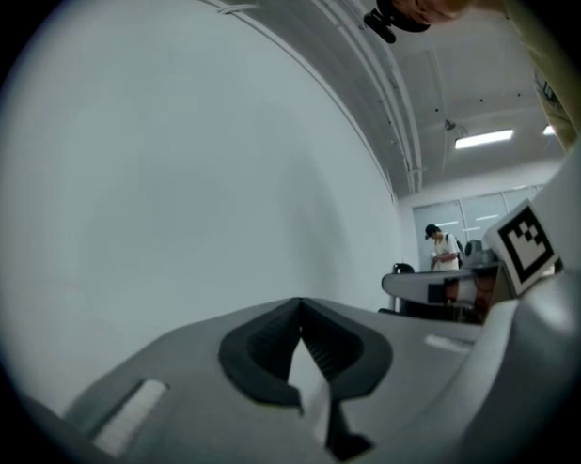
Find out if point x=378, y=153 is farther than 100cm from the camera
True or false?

True

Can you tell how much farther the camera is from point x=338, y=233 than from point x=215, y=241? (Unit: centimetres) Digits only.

27.1

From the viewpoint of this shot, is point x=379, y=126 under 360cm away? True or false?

True

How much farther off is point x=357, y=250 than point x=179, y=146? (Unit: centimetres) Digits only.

41.9

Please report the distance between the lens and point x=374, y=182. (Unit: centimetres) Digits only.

106.4

